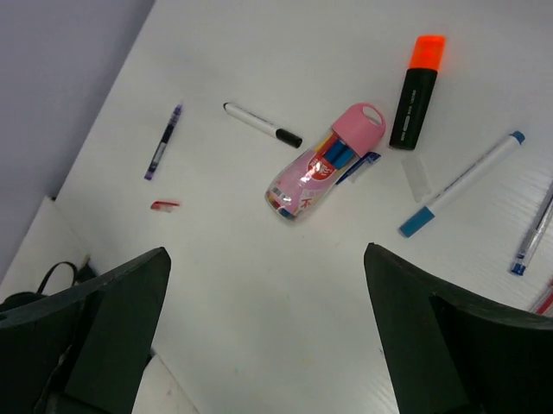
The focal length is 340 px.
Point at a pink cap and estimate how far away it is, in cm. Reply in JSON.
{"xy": [361, 131], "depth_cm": 30.4}
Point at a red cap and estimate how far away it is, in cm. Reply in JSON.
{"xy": [429, 47], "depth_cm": 30.3}
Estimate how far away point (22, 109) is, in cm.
52.4
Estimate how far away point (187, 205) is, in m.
0.45
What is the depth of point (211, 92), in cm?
45.7
